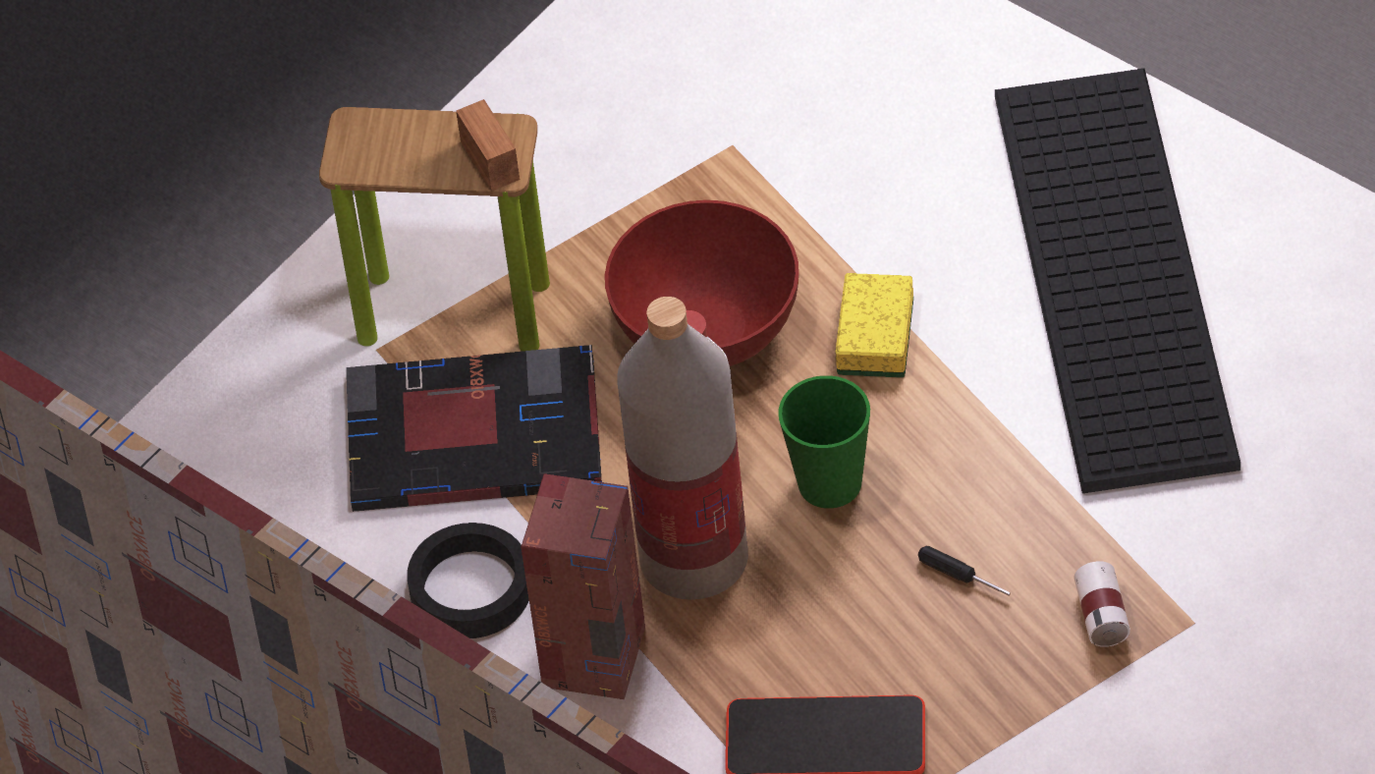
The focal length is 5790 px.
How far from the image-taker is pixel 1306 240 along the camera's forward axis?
15.837 ft

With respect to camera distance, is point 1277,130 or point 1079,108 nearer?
point 1079,108

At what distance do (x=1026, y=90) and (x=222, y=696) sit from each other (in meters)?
1.080

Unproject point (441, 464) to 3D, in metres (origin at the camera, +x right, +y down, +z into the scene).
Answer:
(-0.201, 0.063, 4.723)

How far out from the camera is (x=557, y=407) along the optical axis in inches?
187.08

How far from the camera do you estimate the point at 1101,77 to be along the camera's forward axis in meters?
4.937

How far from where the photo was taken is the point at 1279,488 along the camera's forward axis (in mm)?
4667

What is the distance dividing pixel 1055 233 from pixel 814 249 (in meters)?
0.203

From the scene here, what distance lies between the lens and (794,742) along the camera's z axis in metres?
4.534

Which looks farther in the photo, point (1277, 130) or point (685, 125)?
point (1277, 130)

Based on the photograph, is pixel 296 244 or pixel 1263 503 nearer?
pixel 1263 503

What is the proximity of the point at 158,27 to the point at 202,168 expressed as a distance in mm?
204

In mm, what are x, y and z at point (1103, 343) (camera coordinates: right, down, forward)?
(342, -36, 4751)

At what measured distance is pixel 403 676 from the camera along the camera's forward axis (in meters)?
3.963

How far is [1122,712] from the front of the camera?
4541 mm

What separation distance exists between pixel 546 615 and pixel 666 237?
44.0 cm

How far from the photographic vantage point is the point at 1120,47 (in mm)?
5858
